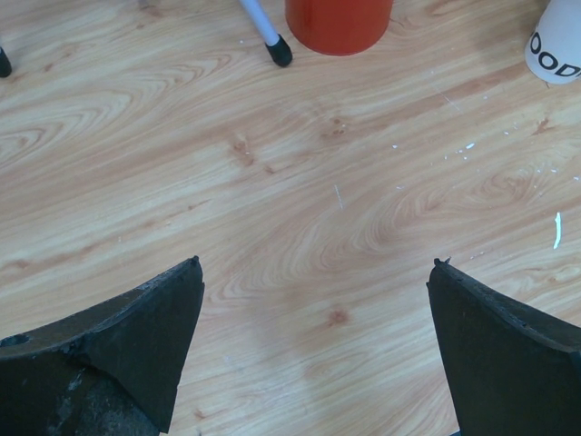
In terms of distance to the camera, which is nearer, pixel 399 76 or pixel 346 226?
pixel 346 226

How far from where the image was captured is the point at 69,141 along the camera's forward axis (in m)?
0.38

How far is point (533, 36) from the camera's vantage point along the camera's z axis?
0.36 m

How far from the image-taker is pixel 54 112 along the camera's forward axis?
38.3 centimetres

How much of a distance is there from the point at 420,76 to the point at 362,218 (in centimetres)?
15.5

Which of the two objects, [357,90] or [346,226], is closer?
[346,226]

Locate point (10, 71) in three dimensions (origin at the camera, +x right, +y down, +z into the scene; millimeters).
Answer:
(-267, -140, 394)

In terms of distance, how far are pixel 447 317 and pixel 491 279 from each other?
23.1 centimetres

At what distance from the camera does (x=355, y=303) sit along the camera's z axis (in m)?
0.32

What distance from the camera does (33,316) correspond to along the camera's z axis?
33.6 centimetres

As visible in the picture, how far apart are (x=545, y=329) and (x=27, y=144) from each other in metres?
0.43

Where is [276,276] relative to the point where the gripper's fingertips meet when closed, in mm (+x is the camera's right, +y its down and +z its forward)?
(-21, 30, 183)

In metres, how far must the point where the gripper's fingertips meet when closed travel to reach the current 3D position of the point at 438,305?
0.05

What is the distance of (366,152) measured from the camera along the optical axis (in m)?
0.36

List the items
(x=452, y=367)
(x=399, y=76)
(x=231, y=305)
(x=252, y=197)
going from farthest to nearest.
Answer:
(x=399, y=76)
(x=252, y=197)
(x=231, y=305)
(x=452, y=367)

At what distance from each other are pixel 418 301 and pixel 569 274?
13.4 cm

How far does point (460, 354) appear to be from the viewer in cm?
11.2

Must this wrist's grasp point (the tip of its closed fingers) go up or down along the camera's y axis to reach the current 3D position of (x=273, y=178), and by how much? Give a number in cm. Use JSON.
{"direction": "up", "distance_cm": 5.4}

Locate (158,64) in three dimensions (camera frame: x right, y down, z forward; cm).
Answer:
(-12.7, -14.9, 39.1)

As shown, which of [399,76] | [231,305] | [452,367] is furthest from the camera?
[399,76]

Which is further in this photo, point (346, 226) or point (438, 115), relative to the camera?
point (438, 115)

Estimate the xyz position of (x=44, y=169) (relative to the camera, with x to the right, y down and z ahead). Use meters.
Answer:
(-0.221, -0.044, 0.369)

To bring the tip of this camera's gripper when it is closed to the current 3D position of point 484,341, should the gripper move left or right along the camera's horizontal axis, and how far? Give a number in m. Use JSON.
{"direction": "right", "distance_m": 0.040}

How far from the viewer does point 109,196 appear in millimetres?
359

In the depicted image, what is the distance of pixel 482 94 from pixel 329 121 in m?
0.15

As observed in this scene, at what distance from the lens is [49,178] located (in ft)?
1.20

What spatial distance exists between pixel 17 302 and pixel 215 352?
17.1cm
